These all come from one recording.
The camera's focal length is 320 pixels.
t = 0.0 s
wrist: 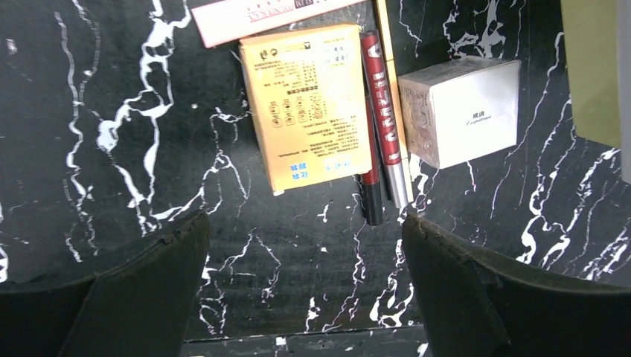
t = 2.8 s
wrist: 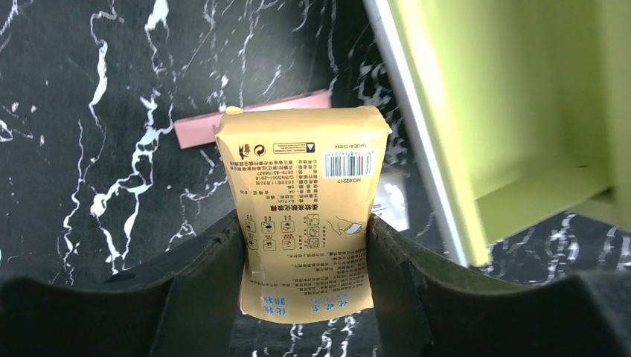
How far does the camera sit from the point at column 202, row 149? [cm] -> Maybe 27.6 centimetres.
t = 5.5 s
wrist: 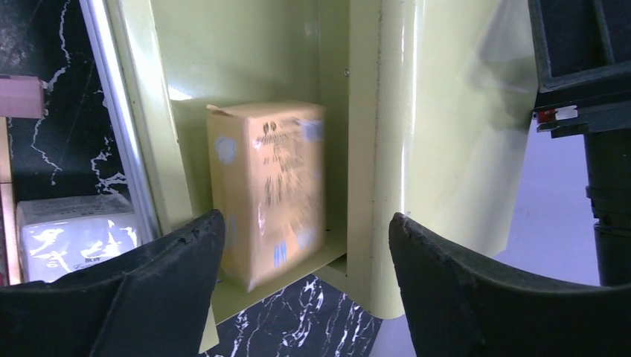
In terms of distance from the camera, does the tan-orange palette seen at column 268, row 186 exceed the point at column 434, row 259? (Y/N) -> Y
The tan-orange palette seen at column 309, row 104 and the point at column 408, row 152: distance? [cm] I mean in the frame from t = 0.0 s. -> Around 10.4 centimetres.
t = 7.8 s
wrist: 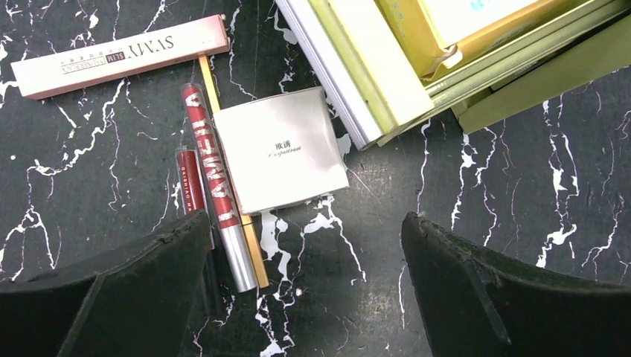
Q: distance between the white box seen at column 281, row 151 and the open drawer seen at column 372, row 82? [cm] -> About 8.7 centimetres, straight-line.
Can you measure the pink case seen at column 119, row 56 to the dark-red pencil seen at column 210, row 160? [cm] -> Best guess: 8.5 centimetres.
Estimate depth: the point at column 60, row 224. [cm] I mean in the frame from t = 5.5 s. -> Close to 17.4 centimetres.
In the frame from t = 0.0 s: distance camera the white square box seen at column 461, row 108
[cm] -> It's 19.2 centimetres away.
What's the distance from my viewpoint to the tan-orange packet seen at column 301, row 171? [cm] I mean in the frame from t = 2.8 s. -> Somewhere near 11.5 centimetres.
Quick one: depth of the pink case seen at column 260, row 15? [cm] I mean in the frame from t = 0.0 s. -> Estimated at 18.0 centimetres.
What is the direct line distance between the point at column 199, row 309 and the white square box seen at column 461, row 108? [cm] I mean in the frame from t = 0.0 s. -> Somewhere around 25.3 centimetres.
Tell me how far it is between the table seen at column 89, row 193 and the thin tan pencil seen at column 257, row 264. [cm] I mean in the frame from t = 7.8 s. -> Just about 11.6 centimetres.
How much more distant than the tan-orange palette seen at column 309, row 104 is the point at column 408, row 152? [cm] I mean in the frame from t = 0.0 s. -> It's 6.7 centimetres farther away.
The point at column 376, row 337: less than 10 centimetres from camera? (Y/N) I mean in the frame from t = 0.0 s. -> N
